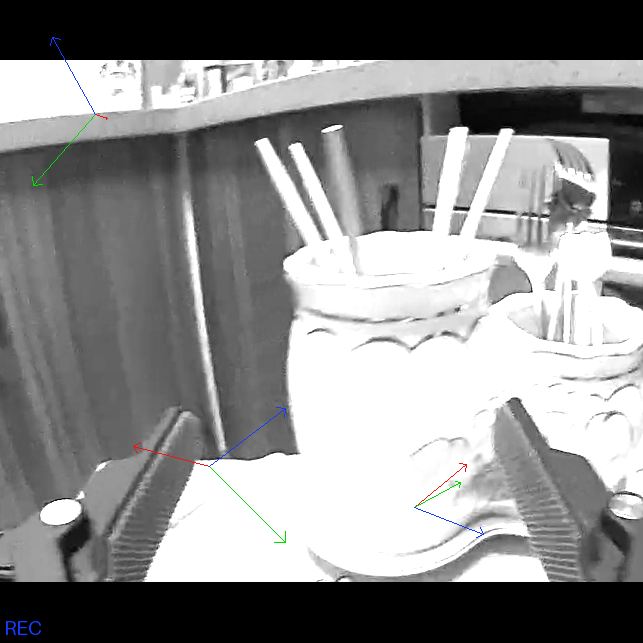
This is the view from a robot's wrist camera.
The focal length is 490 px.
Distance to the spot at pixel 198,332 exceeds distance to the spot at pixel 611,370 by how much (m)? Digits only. 0.729
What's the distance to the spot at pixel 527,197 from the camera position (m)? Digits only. 0.417
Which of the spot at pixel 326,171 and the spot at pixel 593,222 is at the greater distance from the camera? spot at pixel 326,171
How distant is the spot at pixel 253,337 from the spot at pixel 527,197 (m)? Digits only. 0.504
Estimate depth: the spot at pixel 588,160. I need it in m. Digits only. 0.364
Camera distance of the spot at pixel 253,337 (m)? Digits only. 0.794
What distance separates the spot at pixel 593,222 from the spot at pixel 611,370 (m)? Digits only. 0.264
